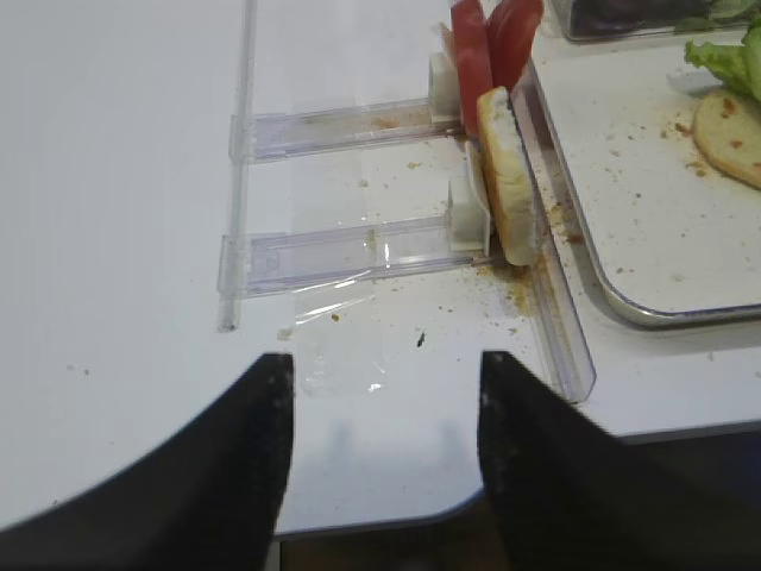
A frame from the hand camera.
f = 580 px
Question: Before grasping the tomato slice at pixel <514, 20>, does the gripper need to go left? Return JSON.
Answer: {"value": false}

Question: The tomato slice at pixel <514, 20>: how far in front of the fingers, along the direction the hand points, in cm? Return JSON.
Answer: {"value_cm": 24.2}

